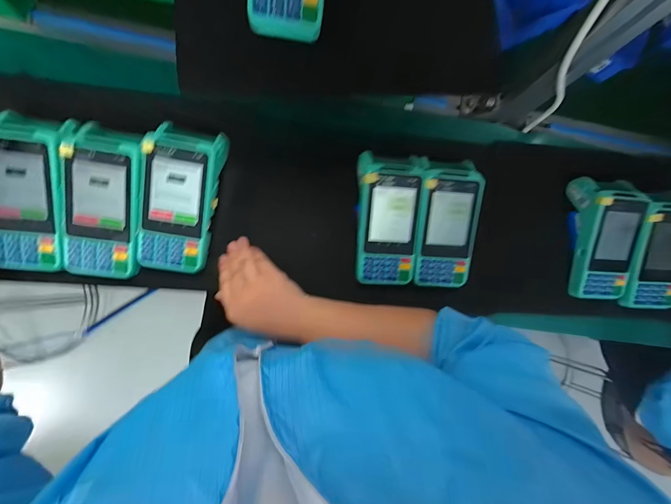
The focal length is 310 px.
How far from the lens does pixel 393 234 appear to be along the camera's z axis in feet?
1.25

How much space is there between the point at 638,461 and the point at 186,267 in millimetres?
1156

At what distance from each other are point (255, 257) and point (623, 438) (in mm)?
1087

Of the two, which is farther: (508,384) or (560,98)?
(560,98)

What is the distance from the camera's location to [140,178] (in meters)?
0.34

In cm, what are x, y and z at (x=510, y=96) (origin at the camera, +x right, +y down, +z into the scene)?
(23.3, -20.7, 40.7)

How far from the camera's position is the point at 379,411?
0.23 meters

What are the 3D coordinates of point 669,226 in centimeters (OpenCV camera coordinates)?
(45.7, -3.5, 41.9)

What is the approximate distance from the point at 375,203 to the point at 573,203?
1.027 feet

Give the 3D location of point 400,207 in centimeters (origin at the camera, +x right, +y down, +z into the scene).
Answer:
(8.1, -5.5, 37.6)

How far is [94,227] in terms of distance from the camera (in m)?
0.34

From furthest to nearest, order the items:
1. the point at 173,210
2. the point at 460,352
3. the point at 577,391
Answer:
the point at 577,391, the point at 173,210, the point at 460,352

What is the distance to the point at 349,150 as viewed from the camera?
0.49 m

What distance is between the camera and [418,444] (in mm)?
206

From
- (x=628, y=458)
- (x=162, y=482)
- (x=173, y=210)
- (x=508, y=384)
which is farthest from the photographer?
(x=628, y=458)

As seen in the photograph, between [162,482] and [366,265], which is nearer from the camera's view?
[162,482]

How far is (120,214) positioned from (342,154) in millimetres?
313

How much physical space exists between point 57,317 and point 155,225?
1.05 m

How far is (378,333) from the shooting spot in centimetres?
34.4

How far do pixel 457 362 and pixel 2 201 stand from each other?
0.50 m

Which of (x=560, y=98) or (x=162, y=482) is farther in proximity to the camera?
(x=560, y=98)

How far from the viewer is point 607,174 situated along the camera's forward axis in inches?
18.45

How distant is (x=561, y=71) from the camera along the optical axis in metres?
0.34
